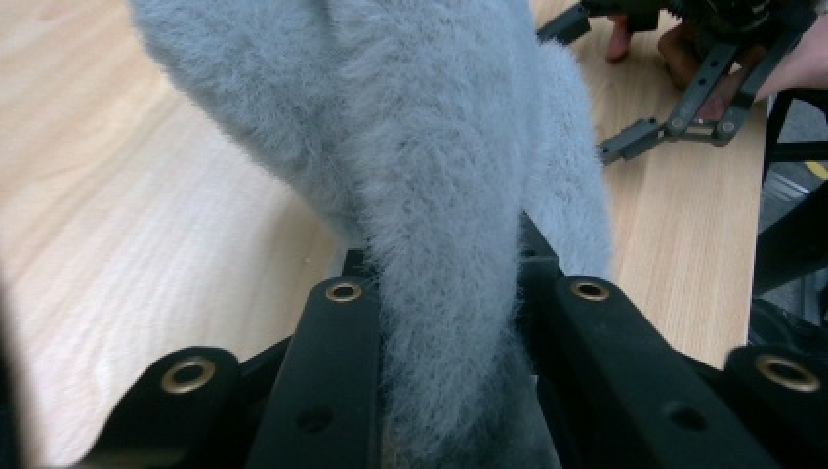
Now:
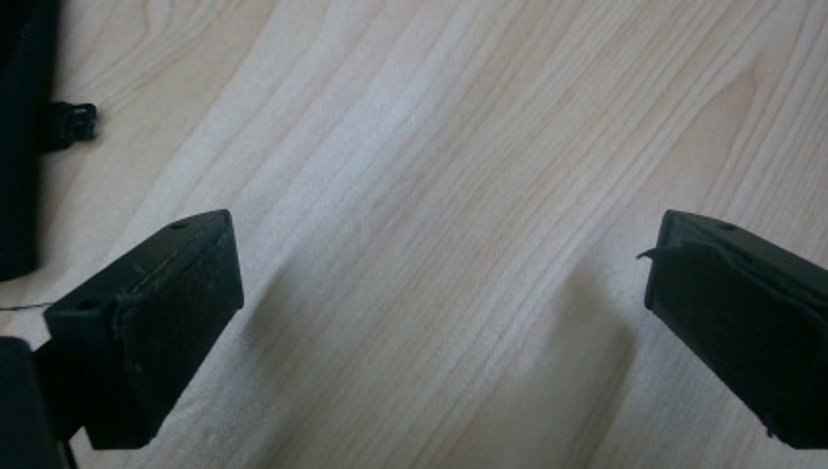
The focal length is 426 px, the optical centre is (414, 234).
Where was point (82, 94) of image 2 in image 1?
out of view
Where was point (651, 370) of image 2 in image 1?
out of view
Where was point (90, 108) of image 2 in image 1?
out of view
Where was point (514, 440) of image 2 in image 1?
out of view
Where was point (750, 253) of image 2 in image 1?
on the gripper
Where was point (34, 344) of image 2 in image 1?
out of view
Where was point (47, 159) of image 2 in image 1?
out of view
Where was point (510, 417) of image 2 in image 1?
out of view
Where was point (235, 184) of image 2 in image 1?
out of view
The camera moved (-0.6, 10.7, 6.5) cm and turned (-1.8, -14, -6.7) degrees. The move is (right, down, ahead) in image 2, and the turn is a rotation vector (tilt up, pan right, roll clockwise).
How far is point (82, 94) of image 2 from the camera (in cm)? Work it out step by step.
Match in image 1: out of view, so can't triangulate
Depth by eye ≈ 12.0 cm
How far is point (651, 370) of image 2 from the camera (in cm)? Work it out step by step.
Match in image 1: out of view, so can't triangulate
Depth by eye ≈ 9.9 cm
